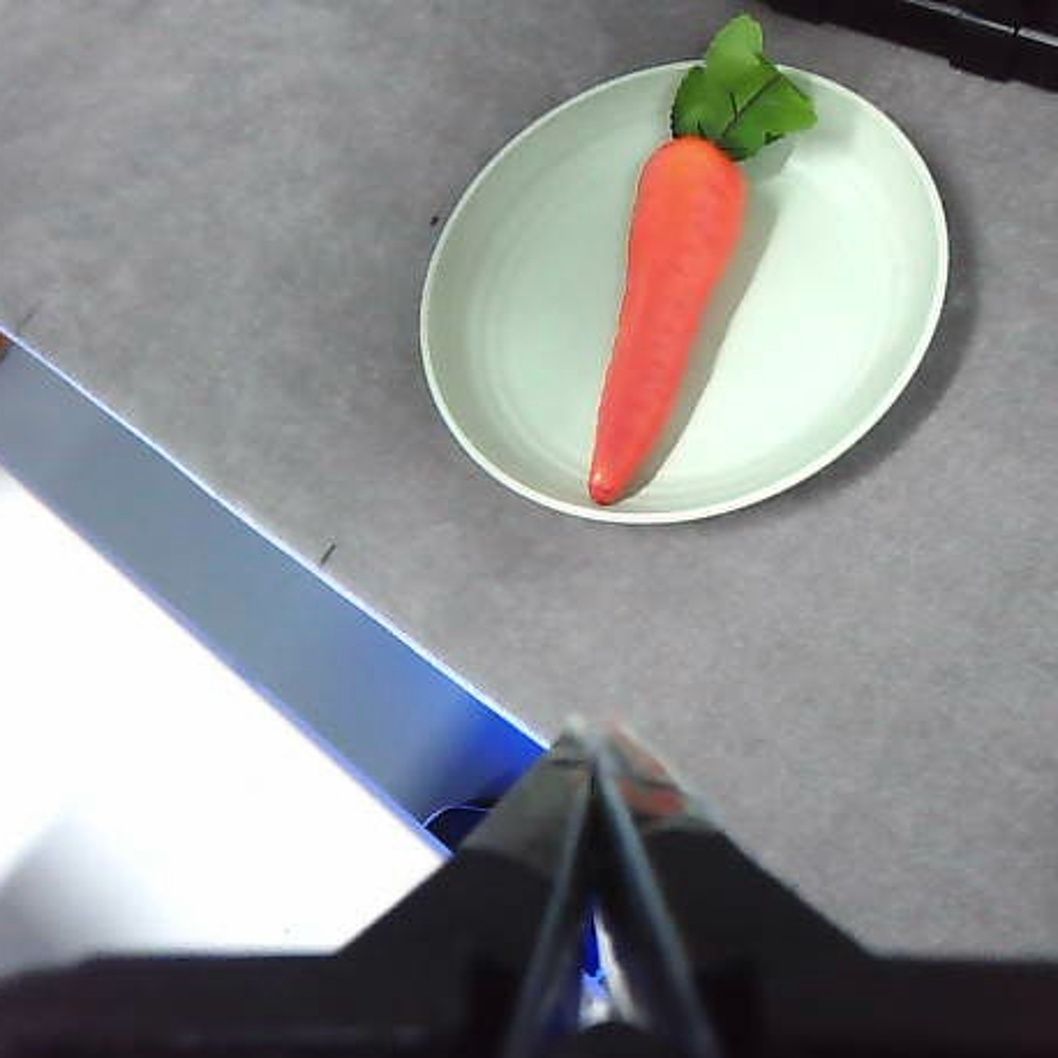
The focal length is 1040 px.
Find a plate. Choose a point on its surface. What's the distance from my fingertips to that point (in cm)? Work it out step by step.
Where the fingertips would meet: at (595, 751), depth ≈ 13.4 cm
Plate: at (832, 303), depth ≈ 40.0 cm
Forward = object depth - fingertip depth = 40.0 - 13.4 = 26.6 cm
Right of the fingertips ≈ 9.1 cm
Down from the fingertips ≈ -12.1 cm
Total distance = √(forward² + right² + down²) = √(26.6² + 9.1² + (-12.1)²) = 30.6 cm
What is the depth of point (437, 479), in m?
0.422
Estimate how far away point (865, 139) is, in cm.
40.2
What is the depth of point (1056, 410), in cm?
36.3
